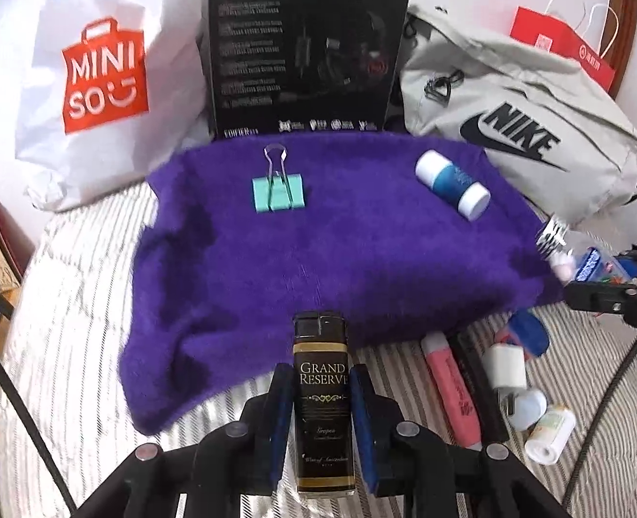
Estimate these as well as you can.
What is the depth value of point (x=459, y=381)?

15.5 centimeters

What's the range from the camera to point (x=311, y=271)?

21.0 centimeters

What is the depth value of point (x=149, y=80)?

19.4 centimeters

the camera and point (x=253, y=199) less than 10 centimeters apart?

No

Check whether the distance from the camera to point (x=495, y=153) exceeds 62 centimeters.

No

